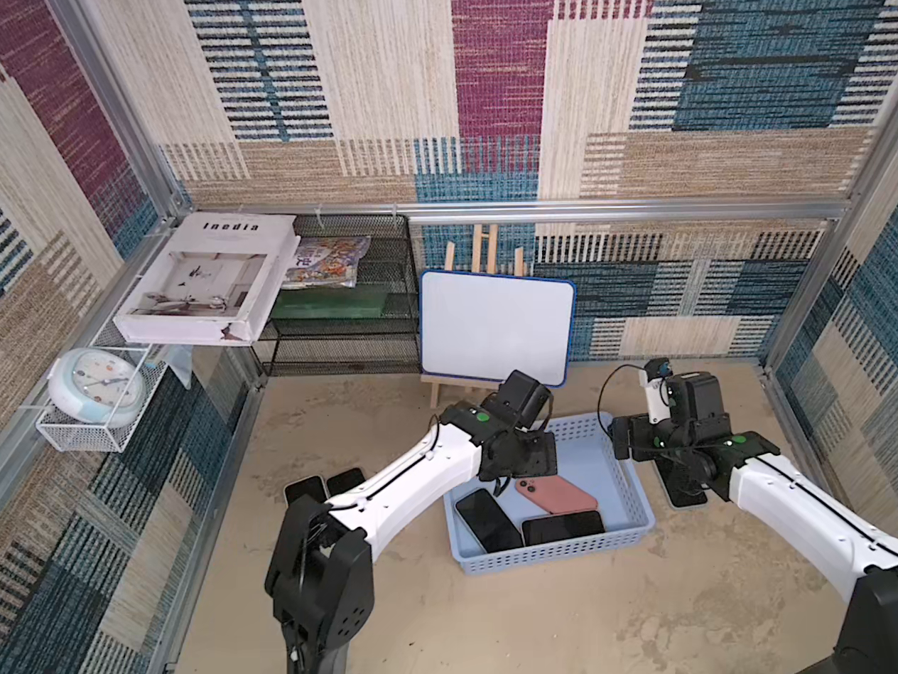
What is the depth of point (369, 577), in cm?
49.6
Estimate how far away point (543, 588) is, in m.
0.919
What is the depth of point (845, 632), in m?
0.473
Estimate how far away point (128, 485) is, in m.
0.835
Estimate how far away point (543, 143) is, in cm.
88.2
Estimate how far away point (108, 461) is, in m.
0.796
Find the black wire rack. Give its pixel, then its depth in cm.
(368, 326), 117.1 cm
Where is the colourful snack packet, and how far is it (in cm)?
(325, 260), 86.4 cm
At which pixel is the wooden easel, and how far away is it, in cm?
(437, 382), 110.5 cm
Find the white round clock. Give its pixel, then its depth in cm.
(103, 389), 67.7 cm
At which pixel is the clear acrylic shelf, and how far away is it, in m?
(93, 438), 0.673 m
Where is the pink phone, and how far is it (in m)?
(555, 495), 1.003 m
